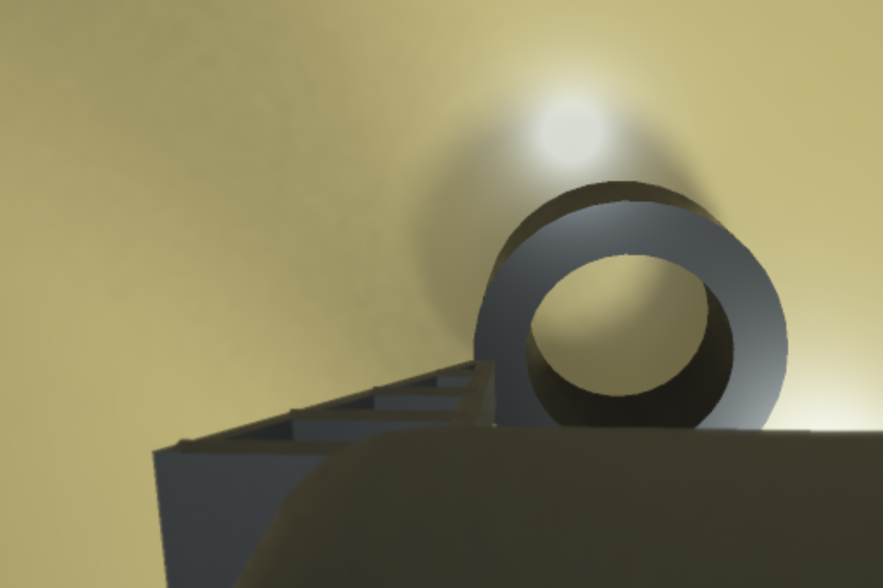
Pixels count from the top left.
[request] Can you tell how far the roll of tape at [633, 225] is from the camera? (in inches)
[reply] 10.5 inches
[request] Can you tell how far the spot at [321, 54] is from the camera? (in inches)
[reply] 12.0 inches
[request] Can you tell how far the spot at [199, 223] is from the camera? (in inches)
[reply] 12.7 inches
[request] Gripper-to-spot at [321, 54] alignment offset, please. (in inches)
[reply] left by 4.7 inches and up by 2.4 inches
